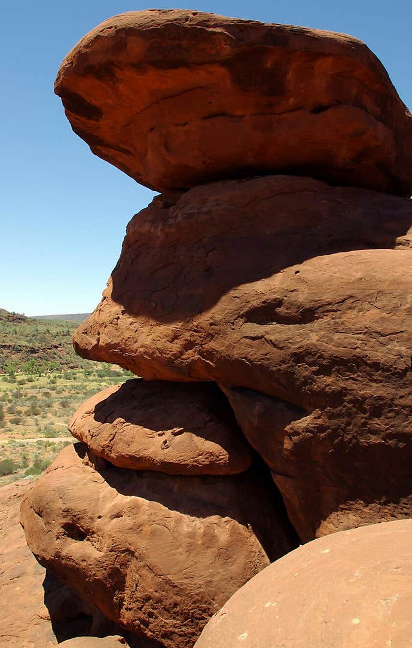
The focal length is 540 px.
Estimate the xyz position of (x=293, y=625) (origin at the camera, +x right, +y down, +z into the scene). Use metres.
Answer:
(0.49, 1.67, 2.95)

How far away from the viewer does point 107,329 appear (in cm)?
621

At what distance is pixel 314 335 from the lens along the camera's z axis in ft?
15.0

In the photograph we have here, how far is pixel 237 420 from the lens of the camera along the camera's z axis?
5083mm

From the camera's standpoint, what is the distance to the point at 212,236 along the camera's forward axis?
559cm

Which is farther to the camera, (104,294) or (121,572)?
(104,294)

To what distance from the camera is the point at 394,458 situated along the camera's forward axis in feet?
13.5

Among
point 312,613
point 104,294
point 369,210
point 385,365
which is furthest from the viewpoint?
point 104,294

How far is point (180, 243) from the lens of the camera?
5.82 meters

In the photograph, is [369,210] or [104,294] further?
[104,294]

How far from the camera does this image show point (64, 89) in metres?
6.16

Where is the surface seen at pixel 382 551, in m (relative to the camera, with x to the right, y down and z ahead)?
(1.08, 1.38, 3.25)

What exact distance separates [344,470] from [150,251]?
3223 millimetres

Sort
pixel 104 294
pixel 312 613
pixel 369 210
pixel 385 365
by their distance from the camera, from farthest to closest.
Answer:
pixel 104 294
pixel 369 210
pixel 385 365
pixel 312 613

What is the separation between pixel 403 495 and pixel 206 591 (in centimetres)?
186

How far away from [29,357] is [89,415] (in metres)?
35.8

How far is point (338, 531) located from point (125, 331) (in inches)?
119

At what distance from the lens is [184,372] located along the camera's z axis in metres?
5.40

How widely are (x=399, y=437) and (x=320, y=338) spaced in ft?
3.29

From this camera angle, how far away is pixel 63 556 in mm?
5309

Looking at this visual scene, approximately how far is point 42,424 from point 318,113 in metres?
17.0

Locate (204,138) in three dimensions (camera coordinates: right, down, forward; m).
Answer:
(-0.02, -2.00, 5.84)

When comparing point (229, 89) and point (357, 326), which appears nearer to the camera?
point (357, 326)
